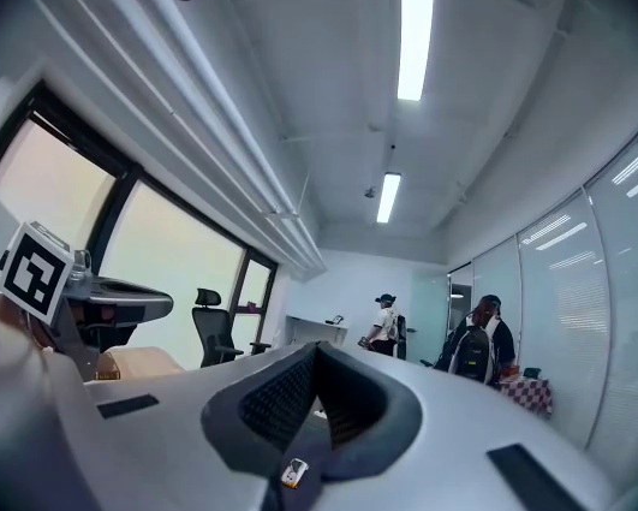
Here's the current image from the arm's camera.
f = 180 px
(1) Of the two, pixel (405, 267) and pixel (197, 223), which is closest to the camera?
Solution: Pixel (197, 223) is closer.
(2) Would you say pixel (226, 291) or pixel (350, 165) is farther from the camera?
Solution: pixel (350, 165)
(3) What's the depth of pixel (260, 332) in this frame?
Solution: Maybe 9.6 feet.
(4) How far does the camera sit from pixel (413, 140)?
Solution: About 6.4 feet from the camera.
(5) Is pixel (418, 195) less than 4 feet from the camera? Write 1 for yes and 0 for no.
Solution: 0
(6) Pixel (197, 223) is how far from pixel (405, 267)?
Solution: About 12.4 feet, straight-line.
